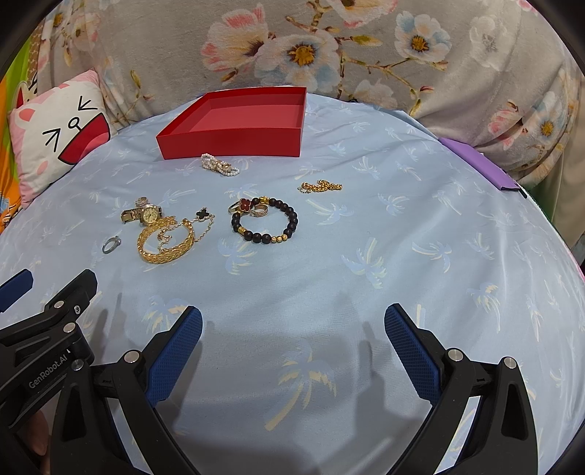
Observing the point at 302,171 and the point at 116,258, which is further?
the point at 302,171

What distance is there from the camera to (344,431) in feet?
0.299

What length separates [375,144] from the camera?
1.268 feet

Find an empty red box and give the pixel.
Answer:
[234,124]

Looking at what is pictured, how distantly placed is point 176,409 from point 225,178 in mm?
258

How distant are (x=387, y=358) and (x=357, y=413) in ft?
0.134

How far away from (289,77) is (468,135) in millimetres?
561

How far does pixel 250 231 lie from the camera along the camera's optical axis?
19.4 cm

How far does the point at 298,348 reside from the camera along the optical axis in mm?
129

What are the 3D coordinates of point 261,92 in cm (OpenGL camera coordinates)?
(-7.4, 35.3, -43.3)

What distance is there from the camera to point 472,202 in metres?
0.277

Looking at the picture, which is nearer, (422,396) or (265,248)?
(422,396)

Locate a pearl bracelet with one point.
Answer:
(218, 166)

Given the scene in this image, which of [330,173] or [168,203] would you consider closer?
[168,203]

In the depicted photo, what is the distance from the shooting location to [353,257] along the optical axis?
184 mm

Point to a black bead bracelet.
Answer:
(263, 223)

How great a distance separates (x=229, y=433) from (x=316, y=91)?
26.46 inches

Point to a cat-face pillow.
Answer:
(55,139)

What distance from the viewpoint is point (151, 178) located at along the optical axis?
0.918 feet

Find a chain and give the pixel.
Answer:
(166, 239)

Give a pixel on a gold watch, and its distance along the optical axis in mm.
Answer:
(142,215), 199 mm

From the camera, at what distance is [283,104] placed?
455mm

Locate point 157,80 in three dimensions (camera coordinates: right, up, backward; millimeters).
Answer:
(-384, 465, -421)
